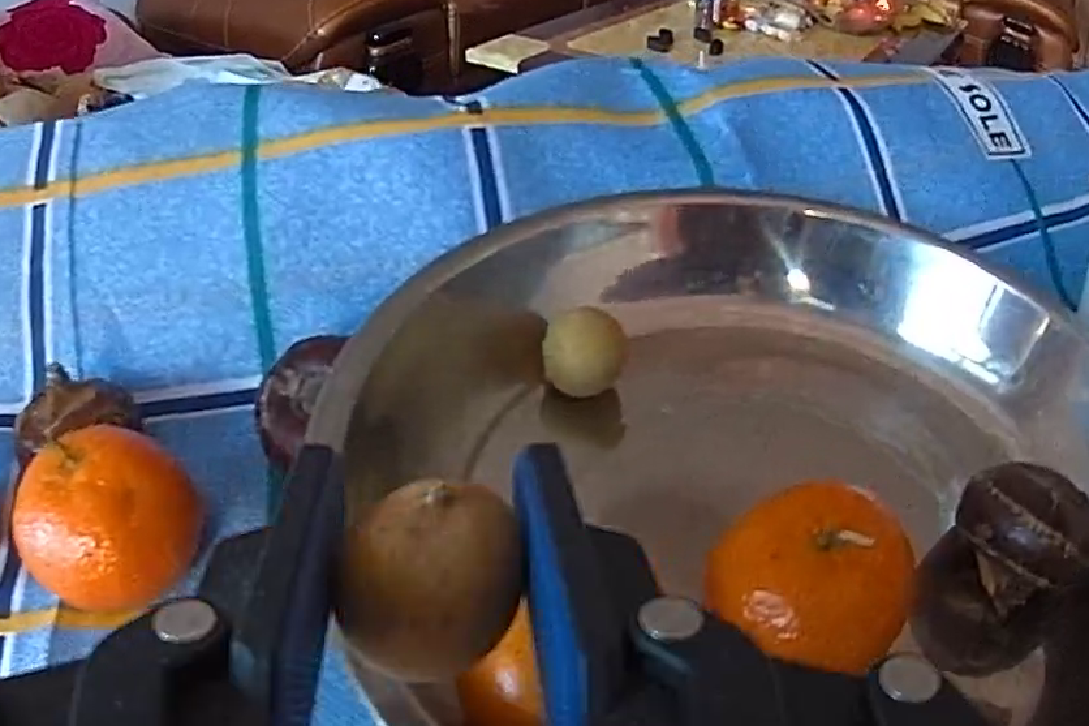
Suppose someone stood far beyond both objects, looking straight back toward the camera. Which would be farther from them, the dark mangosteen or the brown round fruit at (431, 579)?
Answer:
The brown round fruit
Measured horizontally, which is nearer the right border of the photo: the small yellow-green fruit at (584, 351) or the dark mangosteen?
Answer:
The dark mangosteen
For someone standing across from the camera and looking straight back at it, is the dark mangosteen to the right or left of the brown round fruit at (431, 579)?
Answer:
Left
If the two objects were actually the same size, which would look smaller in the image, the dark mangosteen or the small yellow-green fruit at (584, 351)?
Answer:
The small yellow-green fruit
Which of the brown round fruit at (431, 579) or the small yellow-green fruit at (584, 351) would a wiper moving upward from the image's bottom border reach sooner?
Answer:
The brown round fruit
